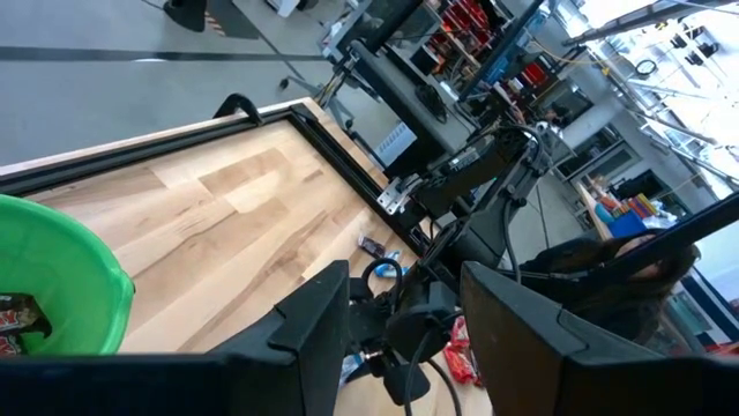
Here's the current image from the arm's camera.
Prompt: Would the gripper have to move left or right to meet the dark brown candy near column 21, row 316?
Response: left

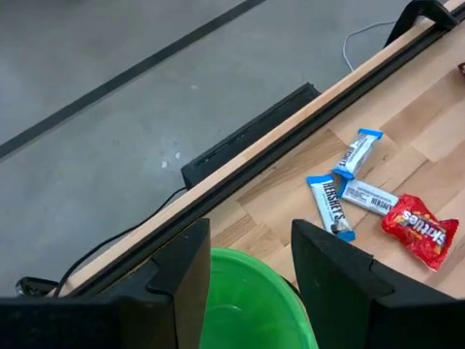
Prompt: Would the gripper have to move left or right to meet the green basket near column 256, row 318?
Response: right

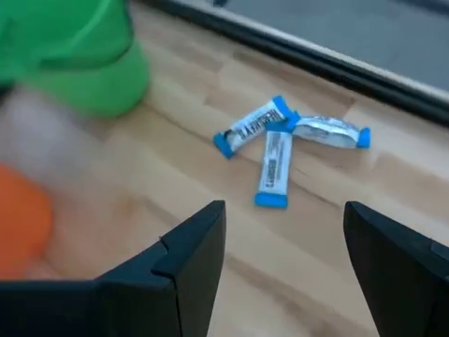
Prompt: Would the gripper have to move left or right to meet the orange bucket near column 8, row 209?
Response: left

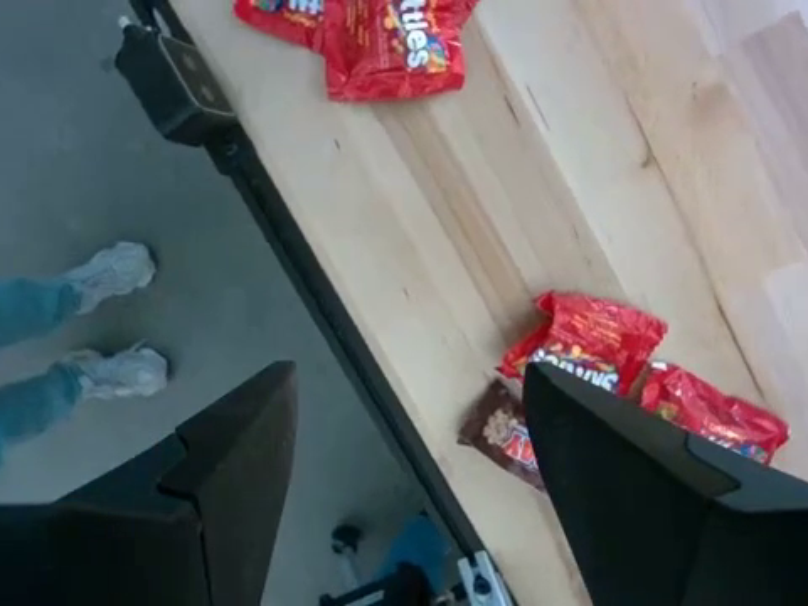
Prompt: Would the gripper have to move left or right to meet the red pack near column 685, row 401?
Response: right

